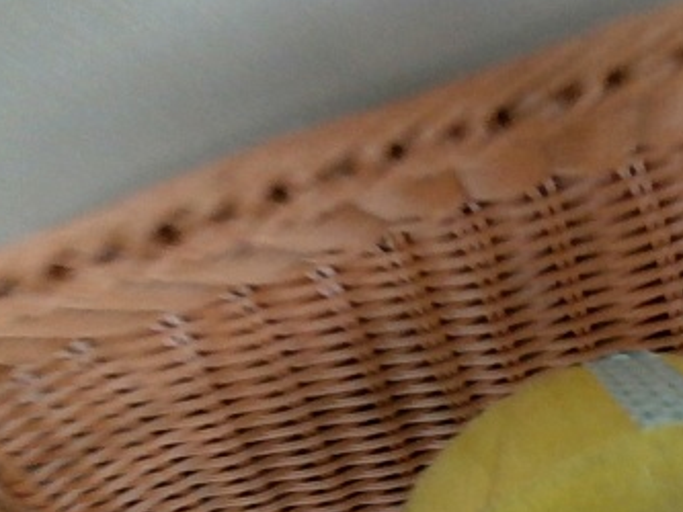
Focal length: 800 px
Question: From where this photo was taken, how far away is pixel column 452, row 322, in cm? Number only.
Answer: 22.0

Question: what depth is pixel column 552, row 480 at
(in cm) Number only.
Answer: 10.9

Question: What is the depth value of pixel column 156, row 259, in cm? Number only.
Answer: 16.2

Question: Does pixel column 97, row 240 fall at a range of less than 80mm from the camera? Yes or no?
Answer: no

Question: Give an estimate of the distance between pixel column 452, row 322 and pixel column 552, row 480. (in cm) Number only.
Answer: 11.1

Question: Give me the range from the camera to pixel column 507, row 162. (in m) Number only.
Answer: 0.185

